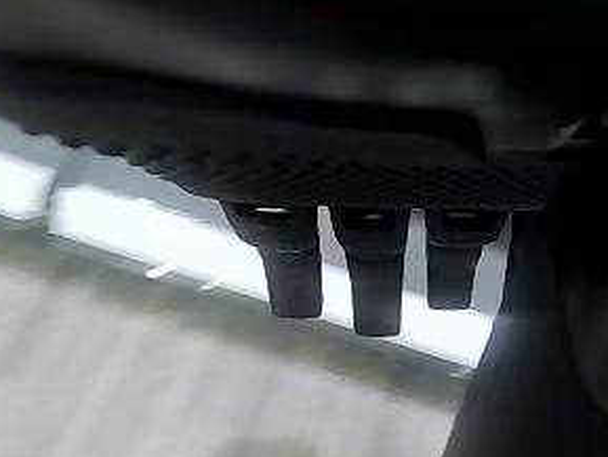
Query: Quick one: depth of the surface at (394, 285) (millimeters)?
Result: 161 millimeters
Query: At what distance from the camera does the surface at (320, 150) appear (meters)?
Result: 0.070 meters
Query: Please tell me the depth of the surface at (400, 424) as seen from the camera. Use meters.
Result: 0.557 meters
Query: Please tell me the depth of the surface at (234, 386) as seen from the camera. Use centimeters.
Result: 58.0 centimeters
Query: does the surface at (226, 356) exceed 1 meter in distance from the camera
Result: no
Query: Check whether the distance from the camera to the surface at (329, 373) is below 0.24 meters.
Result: no
